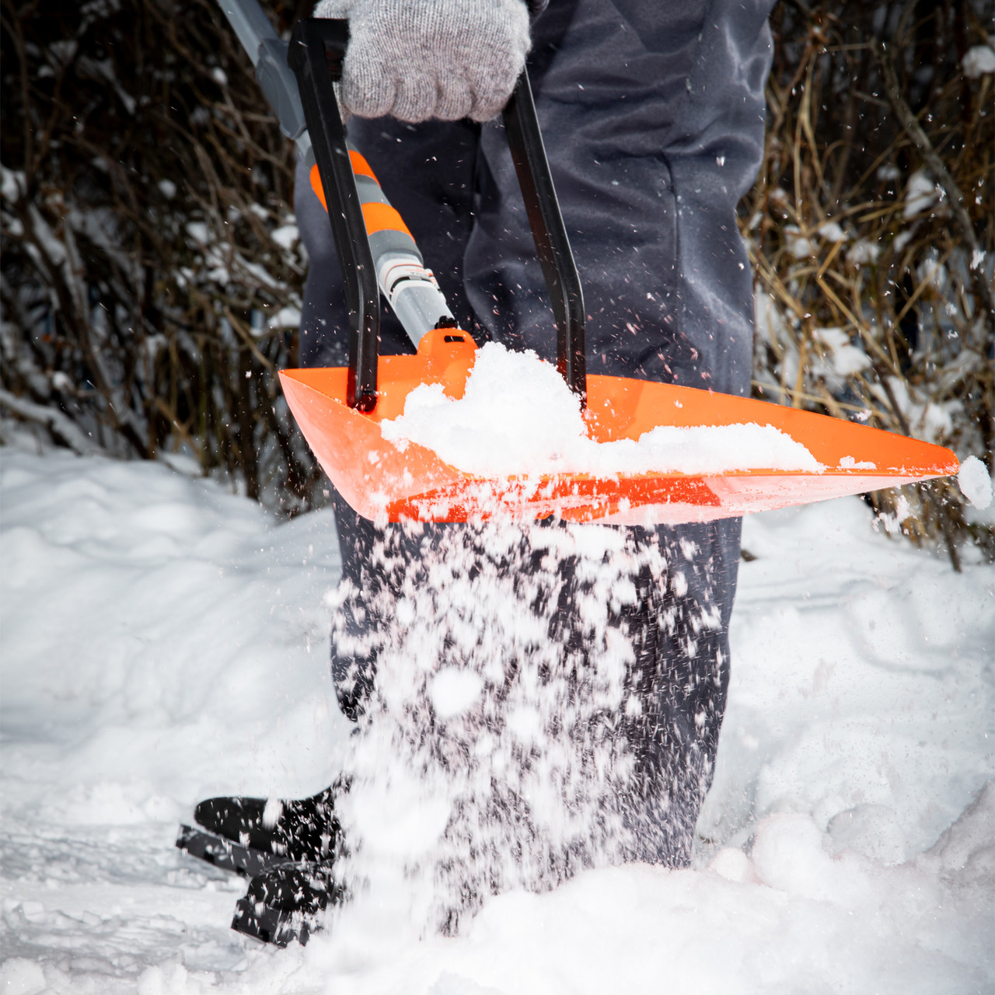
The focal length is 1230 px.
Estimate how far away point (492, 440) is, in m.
0.698
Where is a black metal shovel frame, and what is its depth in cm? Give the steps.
Pixel: (349, 224)
Endpoints: (287, 57), (585, 400)
Apparent span = √((585 - 287)² + (400 - 57)²) = 454 px
Real span ≈ 27.0 cm
Distance = focal length · real span / apparent span = 1230 · 27.0 / 454 = 73.1 cm
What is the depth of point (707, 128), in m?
0.879
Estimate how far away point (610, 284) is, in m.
0.874
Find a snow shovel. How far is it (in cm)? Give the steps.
Pixel: (450, 363)
Endpoints: (226, 10), (952, 473)
Apparent span = √((952 - 226)² + (473 - 10)²) = 861 px
Real span ≈ 50.9 cm
Distance = focal length · real span / apparent span = 1230 · 50.9 / 861 = 72.7 cm
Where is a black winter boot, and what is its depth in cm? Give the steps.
Pixel: (263, 831)
Endpoints: (176, 839), (337, 825)
Apparent span = √((337 - 176)² + (839 - 825)²) = 162 px
Real span ≈ 11.7 cm
Distance = focal length · real span / apparent span = 1230 · 11.7 / 162 = 88.8 cm
